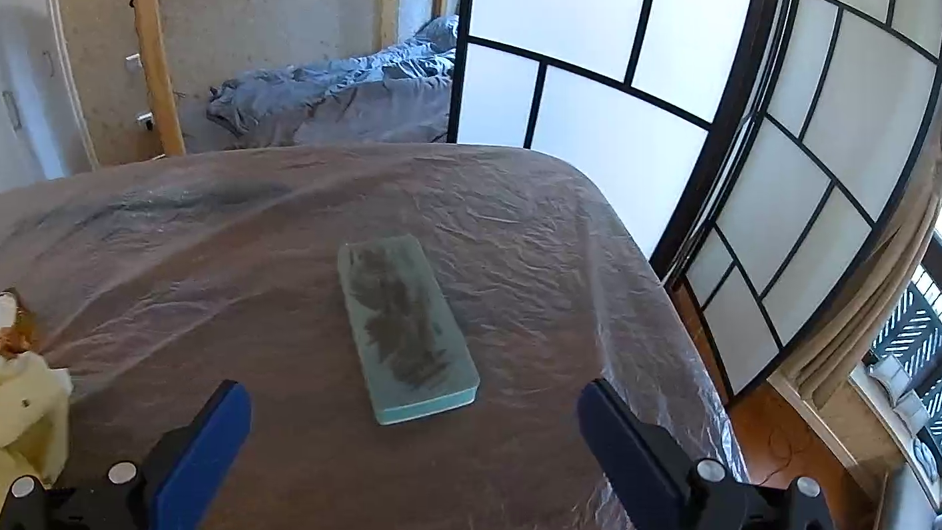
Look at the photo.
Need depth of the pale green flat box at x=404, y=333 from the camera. around 16.1 centimetres
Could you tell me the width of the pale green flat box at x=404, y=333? around 4.2 centimetres
